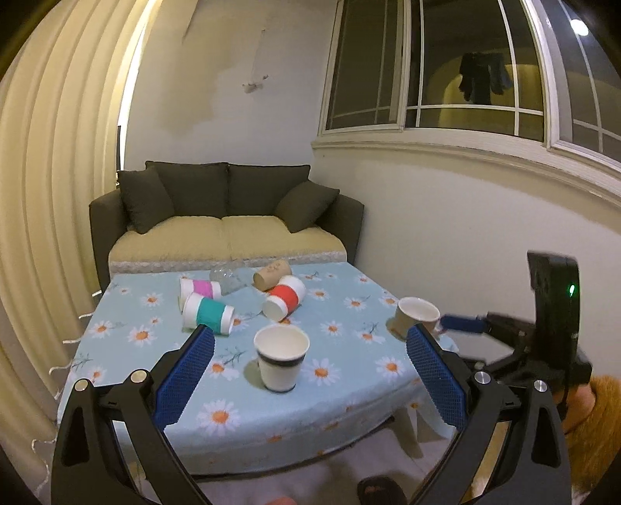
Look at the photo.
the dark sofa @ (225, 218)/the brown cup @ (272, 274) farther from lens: the dark sofa
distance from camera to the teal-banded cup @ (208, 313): 16 in
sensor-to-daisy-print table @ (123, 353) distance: 12 in
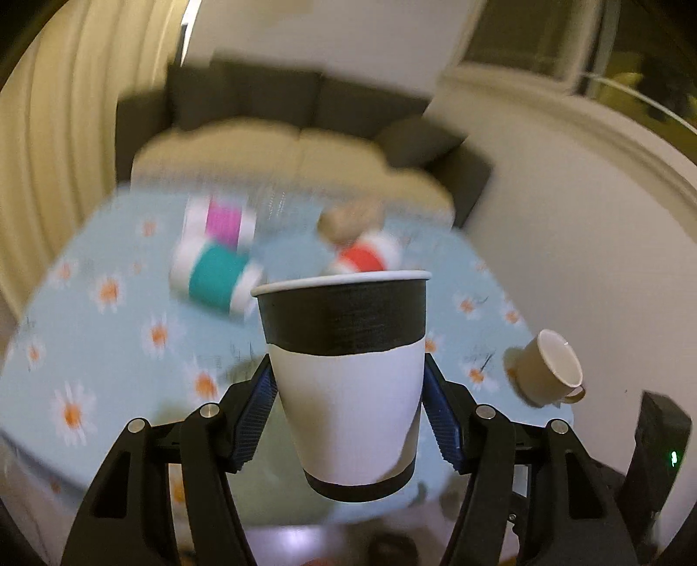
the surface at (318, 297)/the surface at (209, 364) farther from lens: the surface at (209, 364)
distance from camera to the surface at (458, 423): 3 in
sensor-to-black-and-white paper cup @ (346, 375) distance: 3 in
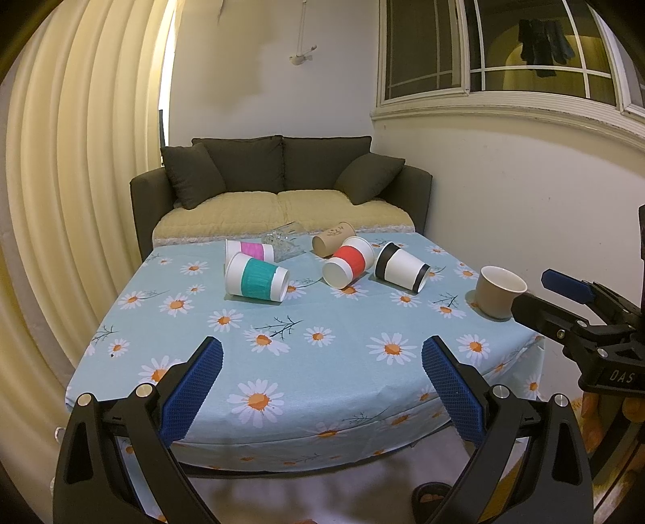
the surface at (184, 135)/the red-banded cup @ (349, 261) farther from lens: the surface at (184, 135)
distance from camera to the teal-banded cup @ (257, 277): 15 in
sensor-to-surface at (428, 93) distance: 35 in
